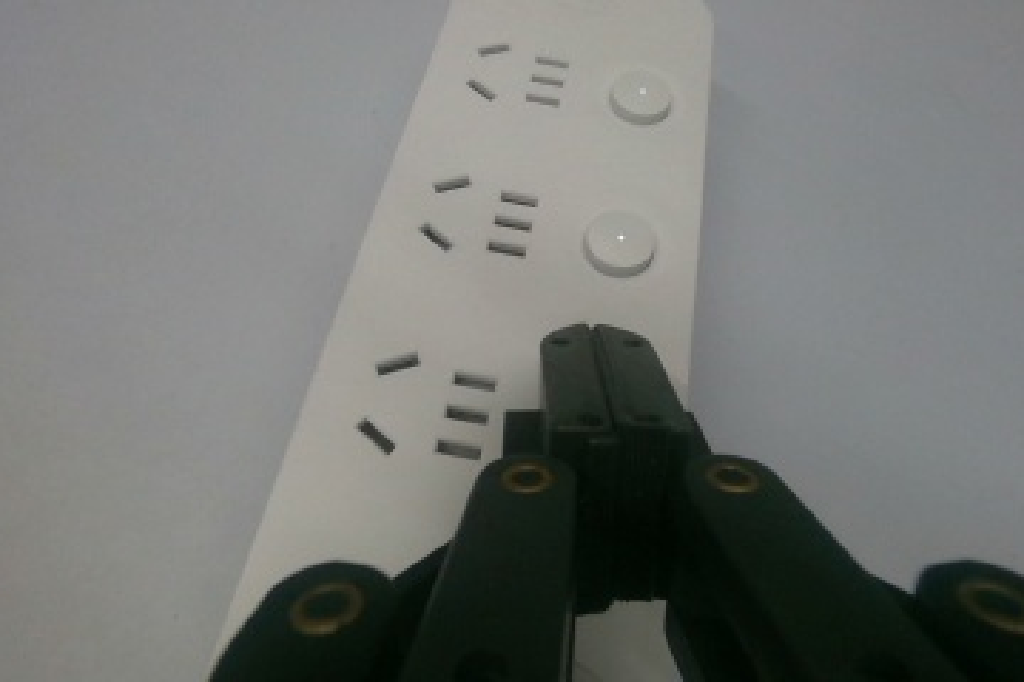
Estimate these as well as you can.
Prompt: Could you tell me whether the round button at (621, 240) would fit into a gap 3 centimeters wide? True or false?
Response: true

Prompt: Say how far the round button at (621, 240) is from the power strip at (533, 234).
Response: 1.8 centimeters

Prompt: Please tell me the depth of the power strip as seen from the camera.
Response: 12.4 centimeters

